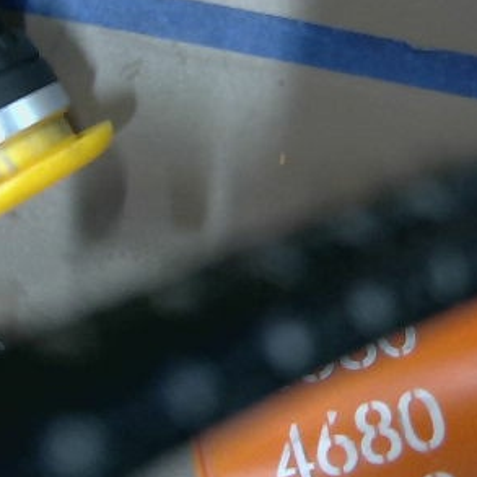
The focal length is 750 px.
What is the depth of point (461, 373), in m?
0.15
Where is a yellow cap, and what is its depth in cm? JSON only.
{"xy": [44, 153], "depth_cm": 14.8}
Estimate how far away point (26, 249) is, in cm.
18.4
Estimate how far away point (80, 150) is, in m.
0.15
